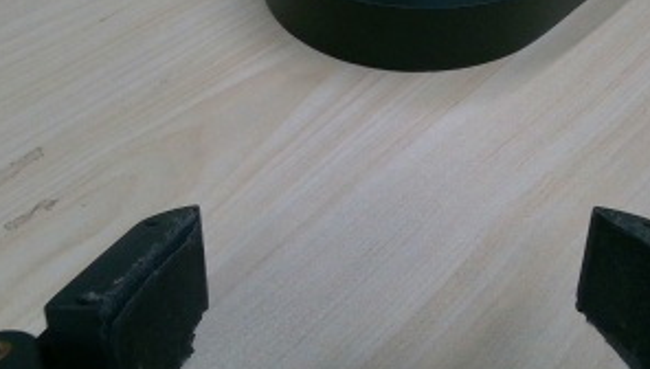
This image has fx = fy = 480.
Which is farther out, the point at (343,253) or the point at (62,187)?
The point at (62,187).

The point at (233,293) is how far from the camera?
15 centimetres.

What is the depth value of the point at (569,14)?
21 centimetres.

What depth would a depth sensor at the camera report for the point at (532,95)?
19 centimetres.

